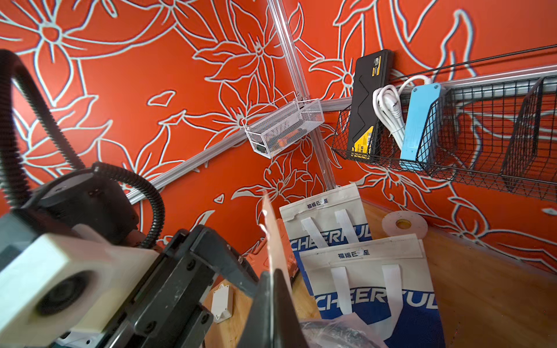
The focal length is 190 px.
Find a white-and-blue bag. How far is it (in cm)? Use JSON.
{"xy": [370, 278], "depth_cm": 33.8}
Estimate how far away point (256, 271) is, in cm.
64.2
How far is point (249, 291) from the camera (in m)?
0.129
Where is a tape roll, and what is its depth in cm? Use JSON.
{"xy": [401, 222], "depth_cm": 63.5}
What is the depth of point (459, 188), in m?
0.496
